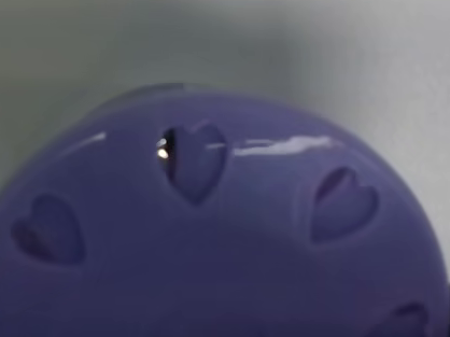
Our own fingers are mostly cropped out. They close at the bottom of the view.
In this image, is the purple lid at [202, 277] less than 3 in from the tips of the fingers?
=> Yes.
